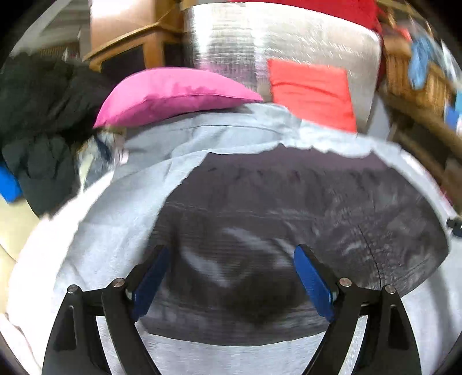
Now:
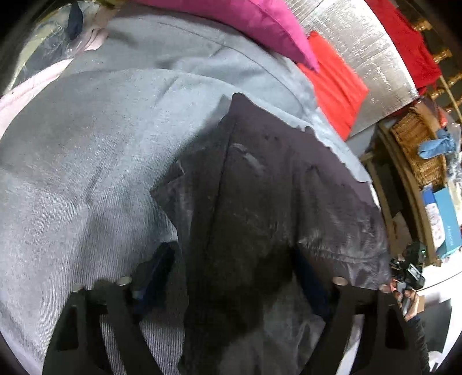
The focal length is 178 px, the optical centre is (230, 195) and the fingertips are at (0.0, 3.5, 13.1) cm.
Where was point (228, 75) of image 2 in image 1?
[205, 143]
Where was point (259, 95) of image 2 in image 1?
[232, 144]
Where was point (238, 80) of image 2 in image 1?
[213, 144]
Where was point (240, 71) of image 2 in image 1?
[211, 137]
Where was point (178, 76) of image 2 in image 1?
[171, 161]
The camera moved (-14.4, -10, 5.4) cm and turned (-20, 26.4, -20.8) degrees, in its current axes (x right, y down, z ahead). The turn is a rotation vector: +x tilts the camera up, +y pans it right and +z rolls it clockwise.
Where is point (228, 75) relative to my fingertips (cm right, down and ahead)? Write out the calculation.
Same point in image 1: (205, 143)
Lens distortion: large, but it has little effect on this depth
Corrected for the turn = (205, 143) rotated by (20, -26.4, 20.8) degrees = (138, 18)
Shift in x = 138 - 228 = -90 px
Pixels from centre = 138 - 230 = -92 px
Depth = (focal length * move right - pixels from centre * move ahead) / shift = (178 * (-14.4) - (-92) * 5.4) / (-90) = (-2563.2 - (-496.8)) / (-90) = -2066.4 / (-90) = 23.0 cm
Right of the camera ≈ -0.2 cm
Down from the camera ≈ -18.8 cm
Offset = (right, down, depth) - fingertips = (-0.2, -18.8, 23.0) - (0.0, 3.5, 13.1) = (-0.2, -22.3, 9.9) cm
Between the fingers? no
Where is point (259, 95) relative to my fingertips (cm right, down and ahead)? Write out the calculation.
Same point in image 1: (232, 144)
Lens distortion: large, but it has little effect on this depth
Corrected for the turn = (232, 144) rotated by (20, -26.4, 20.8) degrees = (176, 45)
Shift in x = 176 - 259 = -83 px
Pixels from centre = 176 - 230 = -54 px
Depth = (focal length * move right - pixels from centre * move ahead) / shift = (178 * (-14.4) - (-54) * 5.4) / (-83) = (-2563.2 - (-291.6)) / (-83) = -2271.6 / (-83) = 27.4 cm
Right of the camera ≈ 5.1 cm
Down from the camera ≈ -17.8 cm
Offset = (right, down, depth) - fingertips = (5.1, -17.8, 27.4) - (0.0, 3.5, 13.1) = (5.1, -21.3, 14.3) cm
Between the fingers? no
